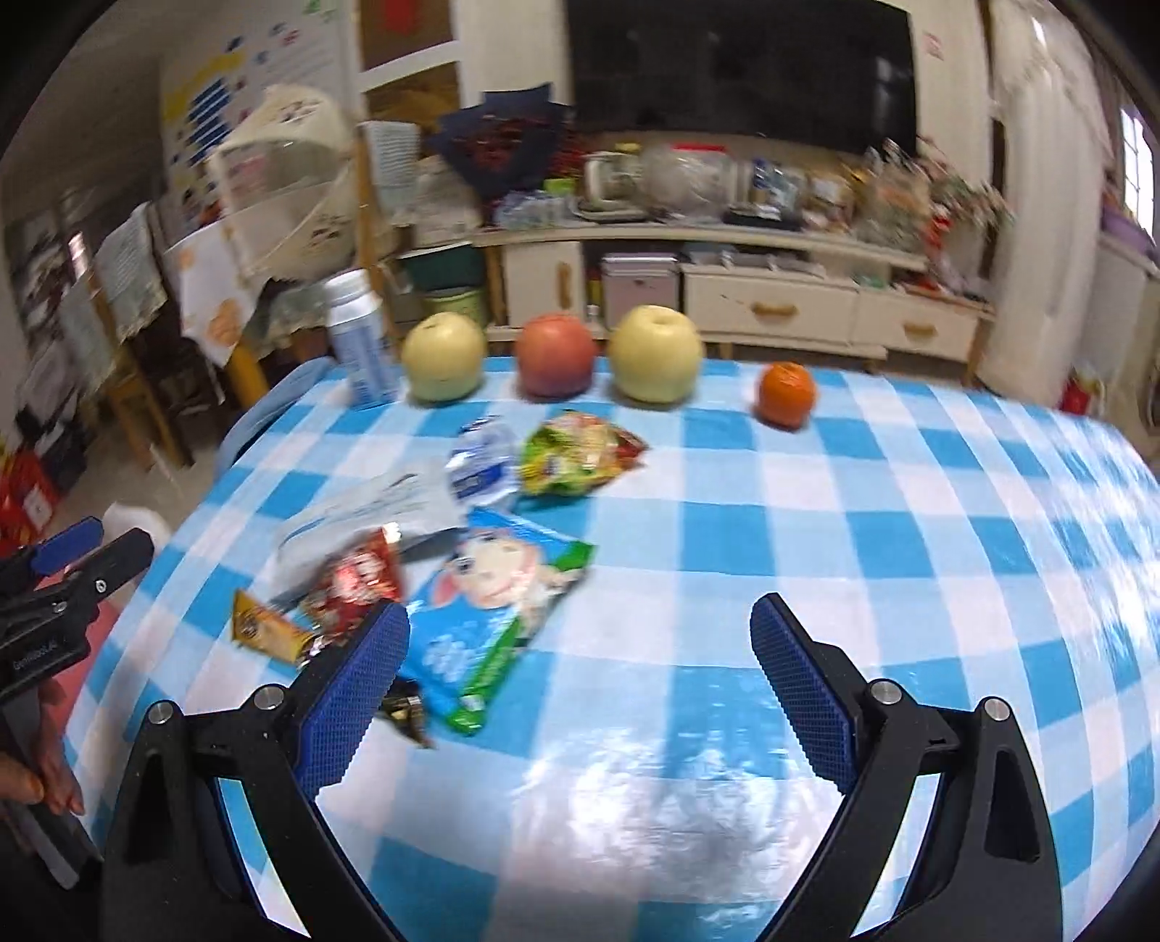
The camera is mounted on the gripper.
1. Would sliding the white packet at pixel (412, 498) rightward in the image start closing the horizontal gap to the apple at pixel (654, 348)?
1) yes
2) no
1) yes
2. Which direction should a lid resting on the white packet at pixel (412, 498) be shifted in the image to cover the apple at pixel (654, 348) instead, right or left?
1) right
2) left
1) right
